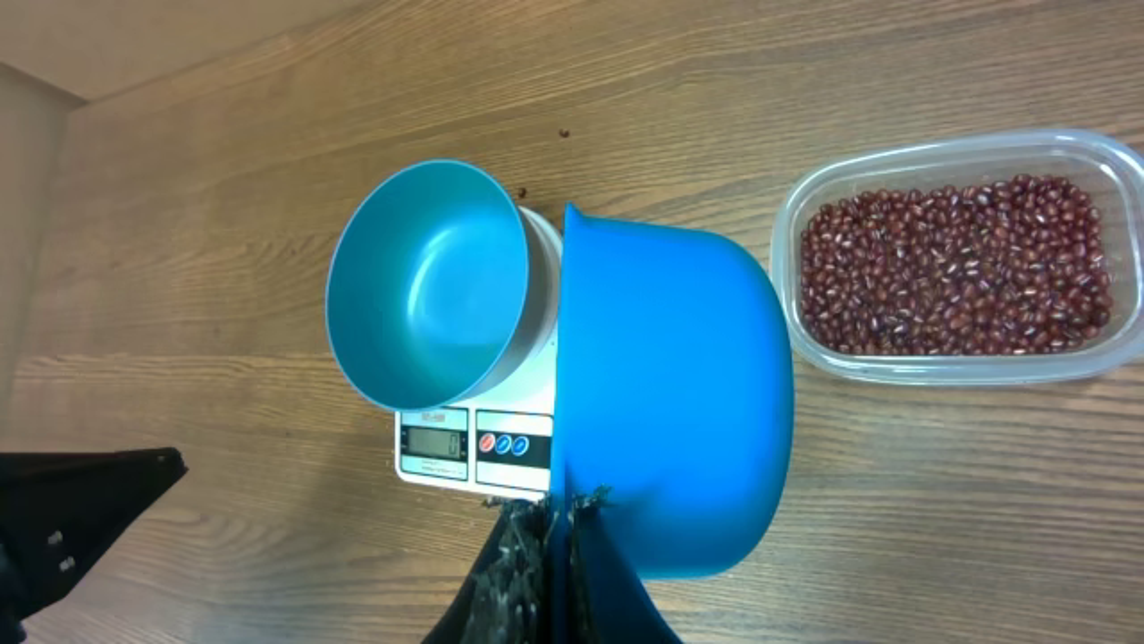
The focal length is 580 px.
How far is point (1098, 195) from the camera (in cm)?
27.0
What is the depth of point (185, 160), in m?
0.708
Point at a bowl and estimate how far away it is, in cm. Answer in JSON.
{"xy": [1082, 154], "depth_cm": 26.4}
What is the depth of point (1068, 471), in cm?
29.8
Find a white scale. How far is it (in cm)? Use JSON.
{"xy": [471, 446], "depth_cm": 43.7}
